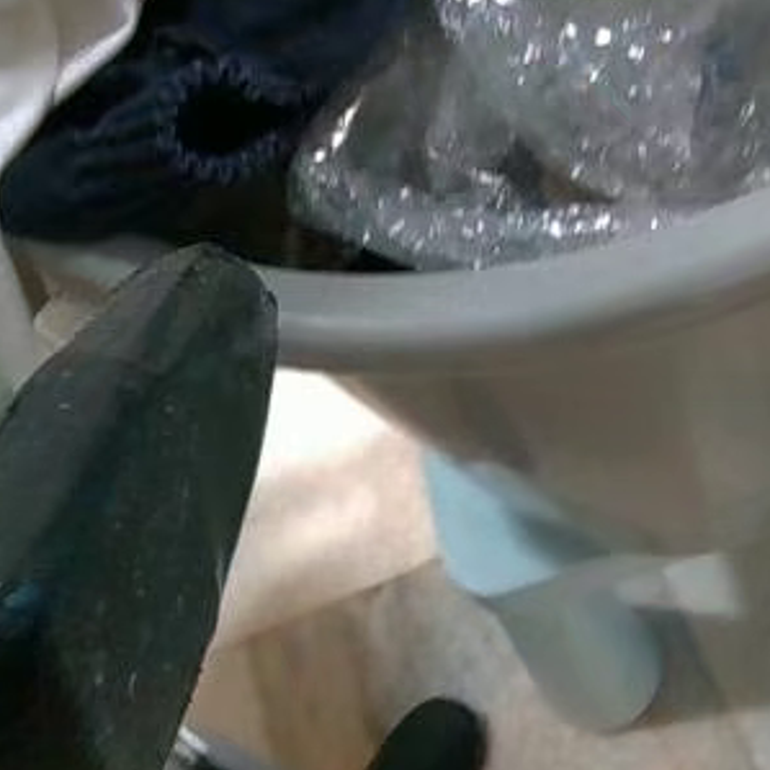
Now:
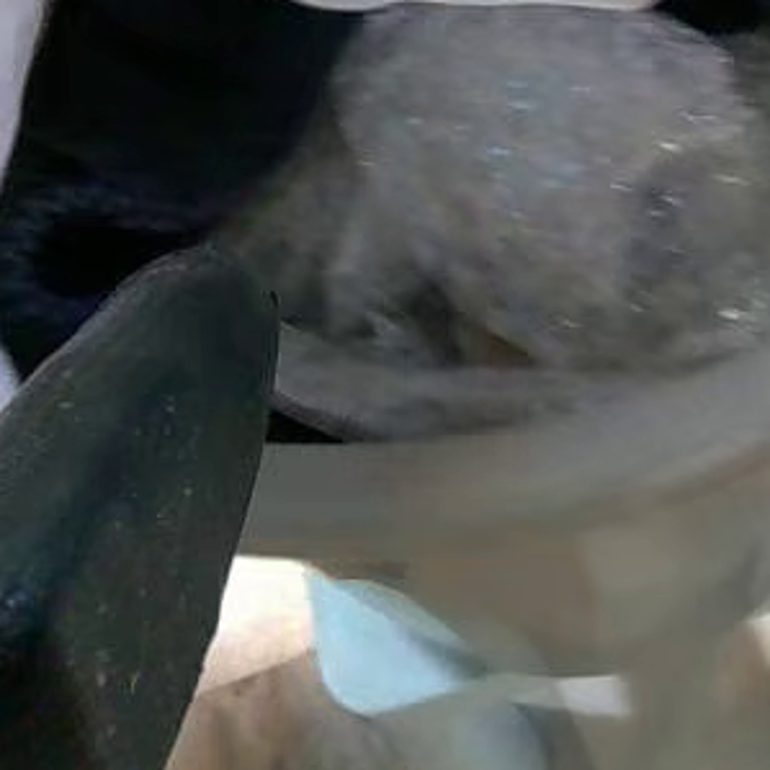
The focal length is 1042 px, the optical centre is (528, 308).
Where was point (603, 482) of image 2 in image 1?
[672, 292]
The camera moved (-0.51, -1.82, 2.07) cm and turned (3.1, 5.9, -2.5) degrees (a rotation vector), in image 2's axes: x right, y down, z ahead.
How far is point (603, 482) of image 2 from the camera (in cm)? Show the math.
Same point in image 1: (672, 292)
Lens distortion: small
With the camera's turn undone = (672, 292) rotated by (-3.1, -5.9, 2.5) degrees = (563, 352)
Shift in y = 352 - 482 = -130 px
Pixels from centre = 352 - 308 = 44 px
Depth = (focal length * move down - pixels from centre * move ahead) / shift = (1042 * (-1.82) - 44 * 2.07) / (-130) = (-1896.44 - 91.08) / (-130) = -1987.52 / (-130) = 15.3 cm
